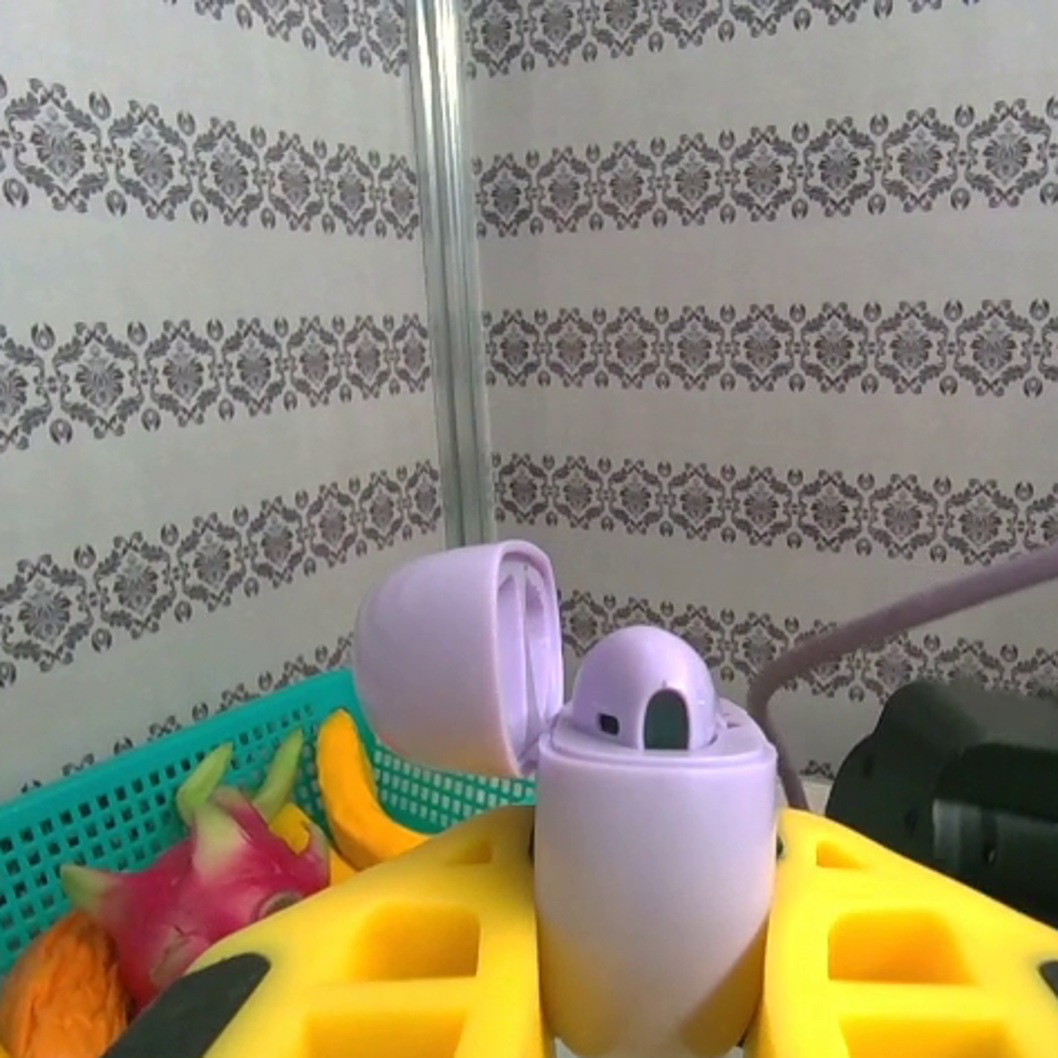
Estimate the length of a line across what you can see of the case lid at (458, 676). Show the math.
Actual span ≈ 2.0 cm
Opposite edges: (458, 549), (458, 770)
Apparent span = 770 − 549 = 221 px
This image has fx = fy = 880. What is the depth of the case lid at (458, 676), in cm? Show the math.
Depth = focal length × actual span / apparent span = 880 × 2.0 / 221 = 8.0 cm
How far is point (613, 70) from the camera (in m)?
0.717
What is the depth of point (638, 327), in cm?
76.4
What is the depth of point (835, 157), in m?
0.662
